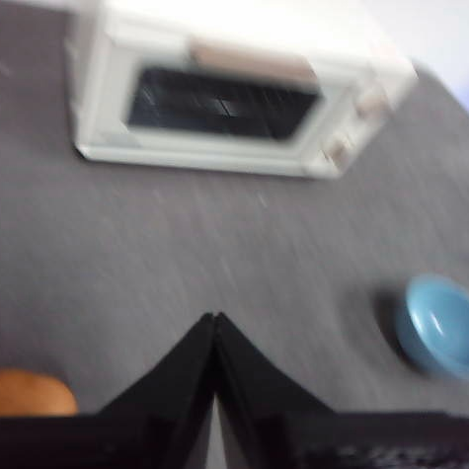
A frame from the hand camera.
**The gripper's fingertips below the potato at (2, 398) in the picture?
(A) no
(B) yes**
(A)

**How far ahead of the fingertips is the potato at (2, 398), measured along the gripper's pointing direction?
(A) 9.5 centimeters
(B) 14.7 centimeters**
(B)

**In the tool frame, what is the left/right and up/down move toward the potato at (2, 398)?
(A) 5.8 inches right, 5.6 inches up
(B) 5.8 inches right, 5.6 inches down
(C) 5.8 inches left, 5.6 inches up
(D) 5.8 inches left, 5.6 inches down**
(D)

